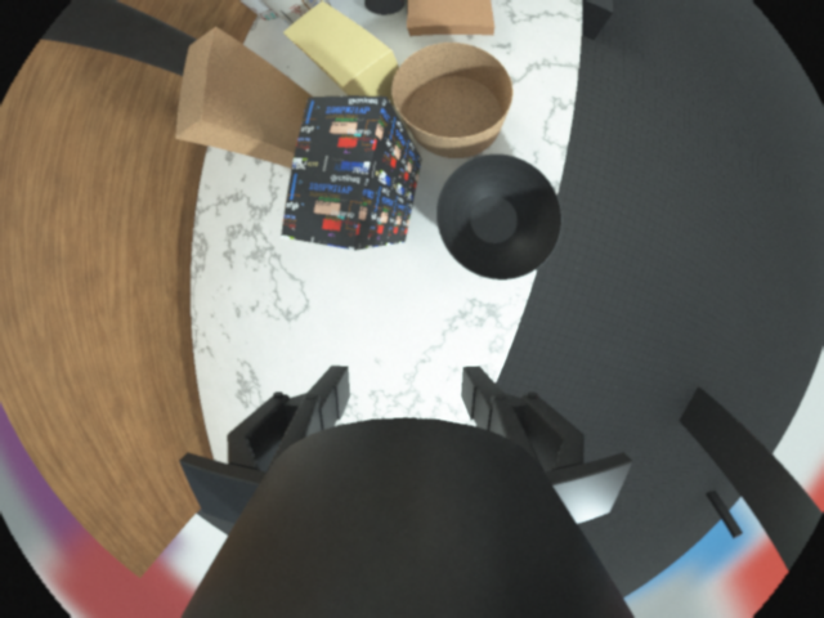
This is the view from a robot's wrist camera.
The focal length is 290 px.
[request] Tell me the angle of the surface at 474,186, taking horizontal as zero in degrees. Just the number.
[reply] 49
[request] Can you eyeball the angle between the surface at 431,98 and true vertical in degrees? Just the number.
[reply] 90
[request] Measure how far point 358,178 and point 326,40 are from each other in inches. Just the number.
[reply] 7.8
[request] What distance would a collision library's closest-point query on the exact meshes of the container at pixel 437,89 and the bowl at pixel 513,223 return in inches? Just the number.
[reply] 0.6
